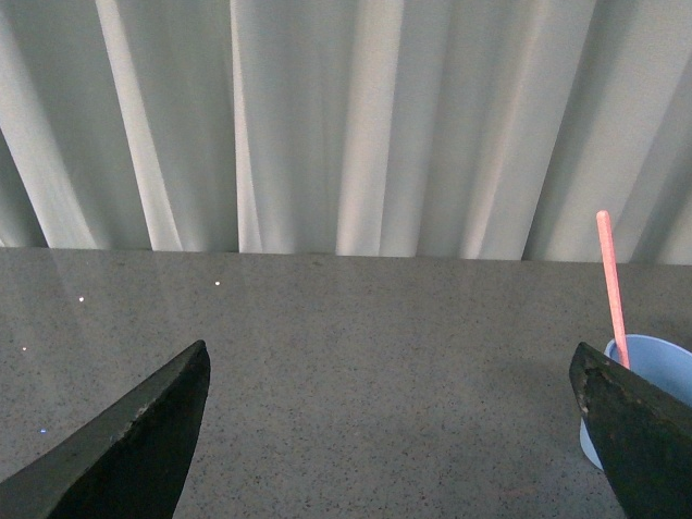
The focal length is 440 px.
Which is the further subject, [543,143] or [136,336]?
[543,143]

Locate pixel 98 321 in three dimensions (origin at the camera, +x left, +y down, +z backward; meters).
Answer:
(0.292, 0.073, -0.508)

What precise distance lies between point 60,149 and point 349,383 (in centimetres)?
47.9

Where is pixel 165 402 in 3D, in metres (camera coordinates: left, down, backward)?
(0.032, 0.026, -0.077)

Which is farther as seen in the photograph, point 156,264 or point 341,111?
point 156,264

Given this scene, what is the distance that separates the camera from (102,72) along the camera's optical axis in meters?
0.534

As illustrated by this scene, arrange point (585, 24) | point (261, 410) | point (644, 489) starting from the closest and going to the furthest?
point (644, 489)
point (261, 410)
point (585, 24)

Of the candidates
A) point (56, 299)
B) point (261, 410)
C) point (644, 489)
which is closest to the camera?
point (644, 489)

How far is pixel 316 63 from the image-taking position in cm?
52.9

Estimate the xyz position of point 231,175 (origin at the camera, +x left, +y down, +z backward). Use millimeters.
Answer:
(164, -119, -621)

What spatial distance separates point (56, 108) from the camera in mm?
542

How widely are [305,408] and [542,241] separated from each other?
1.491 ft

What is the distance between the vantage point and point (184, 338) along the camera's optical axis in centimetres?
48.8

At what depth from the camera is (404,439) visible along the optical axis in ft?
1.262

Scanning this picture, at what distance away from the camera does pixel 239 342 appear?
486mm

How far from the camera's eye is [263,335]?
1.629 ft

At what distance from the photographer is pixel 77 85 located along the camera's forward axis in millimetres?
545

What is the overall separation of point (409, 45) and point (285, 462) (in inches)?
17.55

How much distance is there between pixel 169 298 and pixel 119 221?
0.193 metres

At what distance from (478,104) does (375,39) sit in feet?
0.516

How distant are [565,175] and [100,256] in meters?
0.675

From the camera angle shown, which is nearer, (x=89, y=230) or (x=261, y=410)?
(x=261, y=410)

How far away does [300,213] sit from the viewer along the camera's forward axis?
2.089 feet
